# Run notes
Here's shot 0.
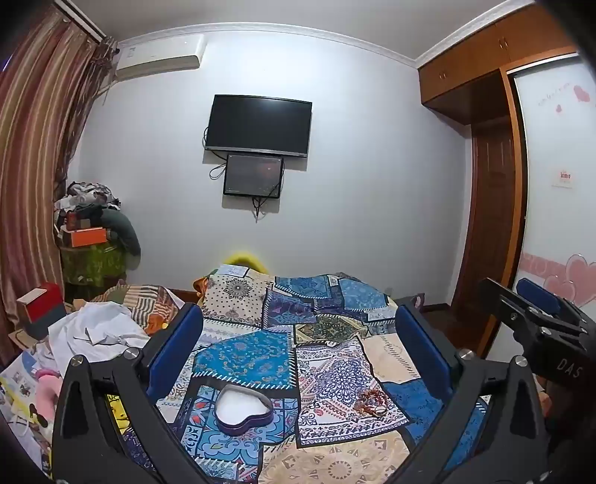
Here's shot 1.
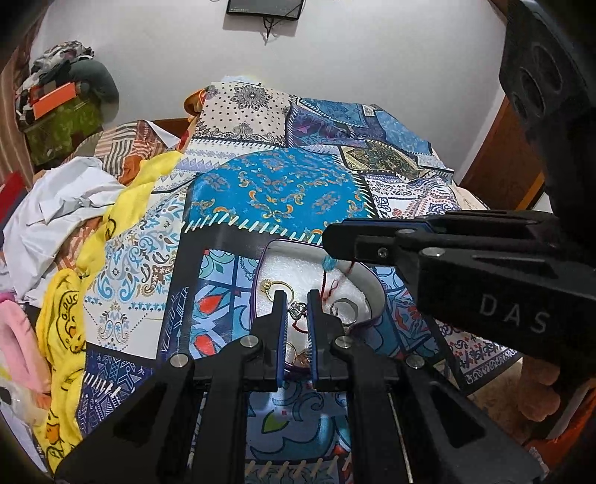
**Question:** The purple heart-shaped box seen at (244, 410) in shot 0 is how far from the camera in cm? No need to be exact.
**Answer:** About 30 cm.

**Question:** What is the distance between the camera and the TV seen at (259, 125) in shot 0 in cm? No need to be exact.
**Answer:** About 146 cm from the camera.

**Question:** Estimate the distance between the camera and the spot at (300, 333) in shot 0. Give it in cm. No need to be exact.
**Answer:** That's 64 cm.

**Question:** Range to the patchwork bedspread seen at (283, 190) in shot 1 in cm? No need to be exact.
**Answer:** The depth is 27 cm.

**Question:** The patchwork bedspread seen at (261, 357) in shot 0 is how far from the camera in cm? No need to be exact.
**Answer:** The patchwork bedspread seen at (261, 357) in shot 0 sits about 47 cm away.

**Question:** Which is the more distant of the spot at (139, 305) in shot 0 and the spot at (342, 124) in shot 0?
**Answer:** The farther one is the spot at (342, 124) in shot 0.

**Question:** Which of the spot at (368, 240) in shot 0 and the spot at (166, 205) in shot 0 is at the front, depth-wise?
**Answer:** Should be the spot at (166, 205) in shot 0.

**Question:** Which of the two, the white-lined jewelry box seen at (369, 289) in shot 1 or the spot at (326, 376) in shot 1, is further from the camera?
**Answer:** The white-lined jewelry box seen at (369, 289) in shot 1 lies farther out.

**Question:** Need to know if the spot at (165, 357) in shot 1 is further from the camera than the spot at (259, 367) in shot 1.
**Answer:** Yes.

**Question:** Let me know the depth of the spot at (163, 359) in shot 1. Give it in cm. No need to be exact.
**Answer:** It's about 13 cm away.

